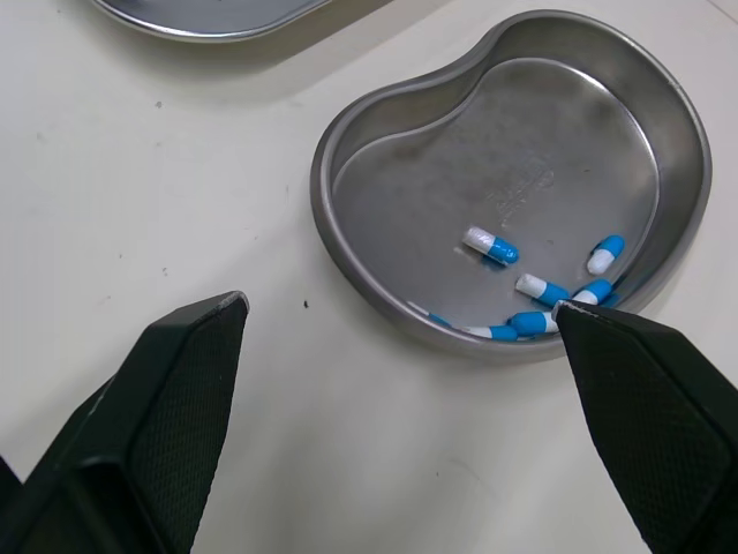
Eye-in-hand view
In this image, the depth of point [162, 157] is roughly 156 mm.
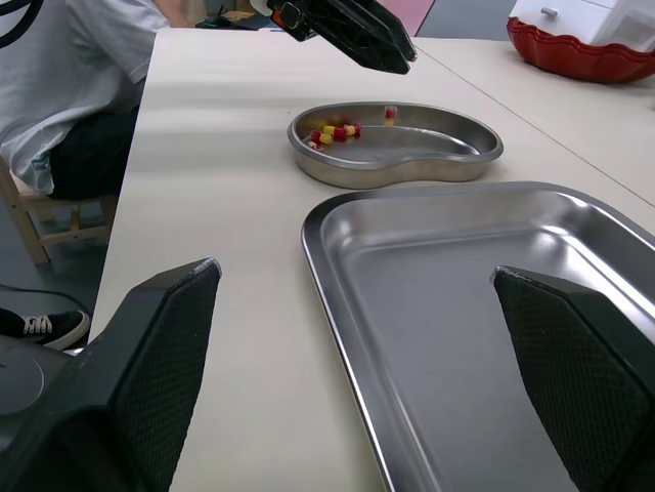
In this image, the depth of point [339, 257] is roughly 223 mm.
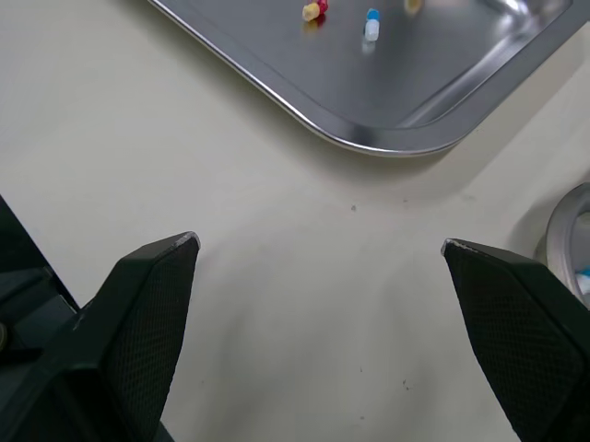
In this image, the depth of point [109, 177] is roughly 147 mm.
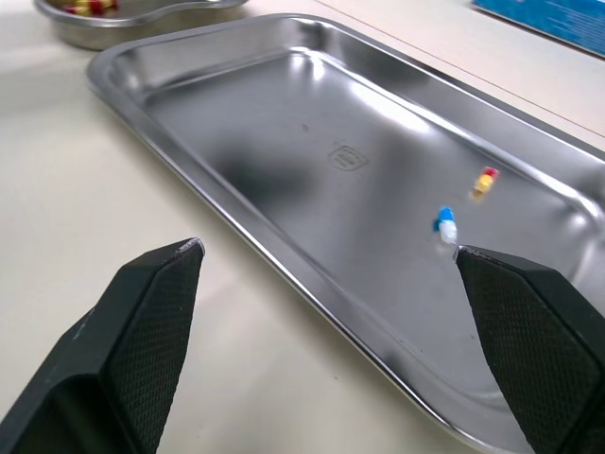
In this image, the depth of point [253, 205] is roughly 187 mm.
